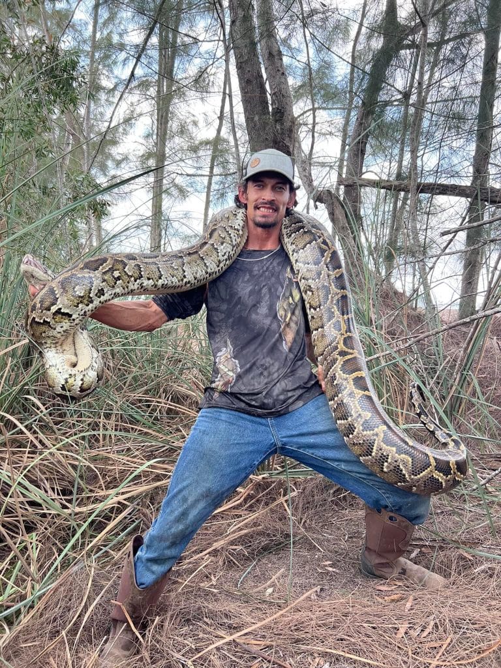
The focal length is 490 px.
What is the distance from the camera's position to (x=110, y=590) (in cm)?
303

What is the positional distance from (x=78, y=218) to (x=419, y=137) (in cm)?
443

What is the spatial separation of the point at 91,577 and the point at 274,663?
1229 millimetres

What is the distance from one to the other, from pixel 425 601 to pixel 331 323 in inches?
72.9

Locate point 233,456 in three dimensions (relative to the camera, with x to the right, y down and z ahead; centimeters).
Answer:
(-11, 75, 300)

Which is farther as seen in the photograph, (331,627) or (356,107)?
(356,107)

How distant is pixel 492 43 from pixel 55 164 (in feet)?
16.4

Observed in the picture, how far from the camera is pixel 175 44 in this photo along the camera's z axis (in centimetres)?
588

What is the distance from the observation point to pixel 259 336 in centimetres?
336

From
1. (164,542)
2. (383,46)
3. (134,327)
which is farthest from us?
(383,46)

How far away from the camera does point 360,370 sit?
3346 millimetres

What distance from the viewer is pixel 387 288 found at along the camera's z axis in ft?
17.1

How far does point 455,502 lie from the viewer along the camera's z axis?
3.84 metres

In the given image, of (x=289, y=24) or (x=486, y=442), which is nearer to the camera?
(x=486, y=442)

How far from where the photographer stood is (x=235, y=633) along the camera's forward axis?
105 inches

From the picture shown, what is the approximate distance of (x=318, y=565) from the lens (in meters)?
3.32

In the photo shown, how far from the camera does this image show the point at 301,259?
3748mm

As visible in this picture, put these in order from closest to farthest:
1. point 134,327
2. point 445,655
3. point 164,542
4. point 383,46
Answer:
1. point 445,655
2. point 164,542
3. point 134,327
4. point 383,46

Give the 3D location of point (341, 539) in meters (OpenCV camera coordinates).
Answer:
(0.68, 1.53, 3.63)

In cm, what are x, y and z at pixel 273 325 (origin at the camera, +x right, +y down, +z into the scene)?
(16, -6, 339)

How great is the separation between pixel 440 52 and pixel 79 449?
202 inches

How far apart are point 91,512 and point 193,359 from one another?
1.86 m

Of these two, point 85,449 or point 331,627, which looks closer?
point 331,627
